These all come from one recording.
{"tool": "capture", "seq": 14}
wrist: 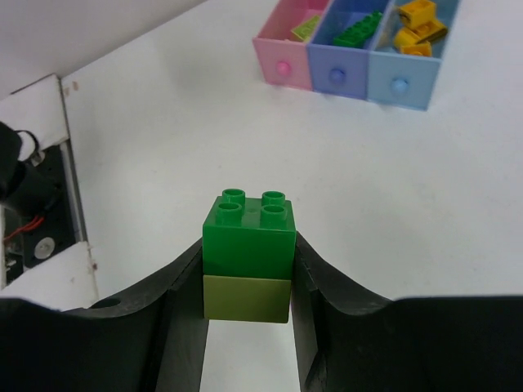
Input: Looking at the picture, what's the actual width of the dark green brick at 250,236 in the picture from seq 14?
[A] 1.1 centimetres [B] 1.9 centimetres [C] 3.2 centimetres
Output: [C] 3.2 centimetres
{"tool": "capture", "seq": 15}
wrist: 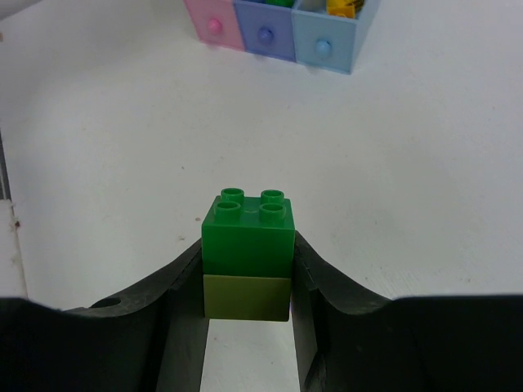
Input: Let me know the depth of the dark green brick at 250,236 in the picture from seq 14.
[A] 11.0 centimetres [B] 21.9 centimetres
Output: [A] 11.0 centimetres
